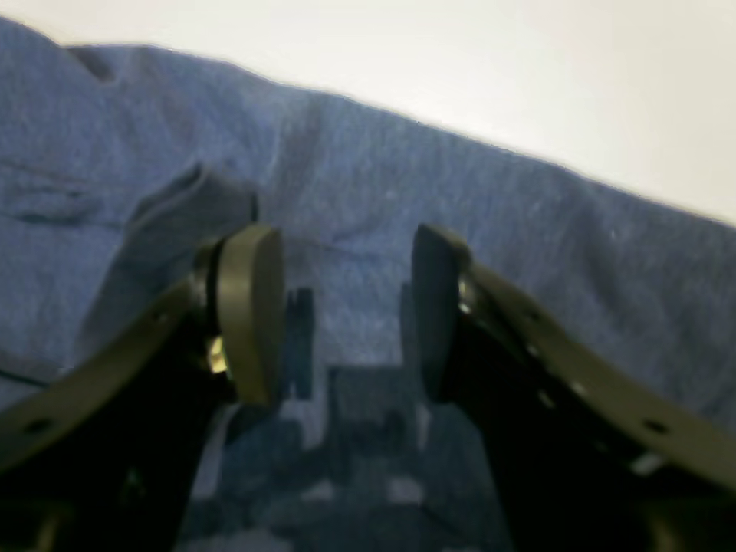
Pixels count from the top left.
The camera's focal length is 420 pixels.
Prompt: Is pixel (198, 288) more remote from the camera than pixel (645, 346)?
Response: No.

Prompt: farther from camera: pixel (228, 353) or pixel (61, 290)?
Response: pixel (61, 290)

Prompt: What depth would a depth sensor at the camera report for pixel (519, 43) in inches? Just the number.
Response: 7

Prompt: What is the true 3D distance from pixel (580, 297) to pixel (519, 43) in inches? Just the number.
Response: 4

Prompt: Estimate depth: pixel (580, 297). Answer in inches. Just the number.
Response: 6

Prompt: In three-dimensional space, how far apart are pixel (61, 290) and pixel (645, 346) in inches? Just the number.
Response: 10

